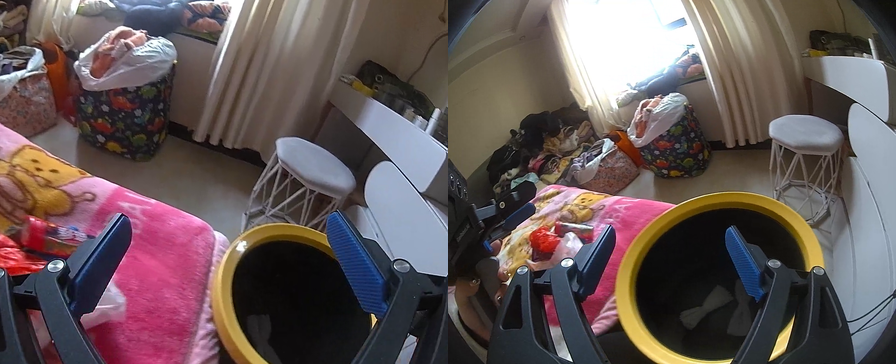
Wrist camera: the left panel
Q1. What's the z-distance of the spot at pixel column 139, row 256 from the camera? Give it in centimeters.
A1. around 27.4 centimeters

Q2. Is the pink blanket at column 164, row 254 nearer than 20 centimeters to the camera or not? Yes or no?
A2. no

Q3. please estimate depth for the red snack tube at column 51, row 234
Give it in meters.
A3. around 0.183 meters

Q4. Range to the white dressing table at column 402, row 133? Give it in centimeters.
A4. around 61.8 centimeters

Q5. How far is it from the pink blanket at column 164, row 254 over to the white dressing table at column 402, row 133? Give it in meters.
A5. around 0.773 meters

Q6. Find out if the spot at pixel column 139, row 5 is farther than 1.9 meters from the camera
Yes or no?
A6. no

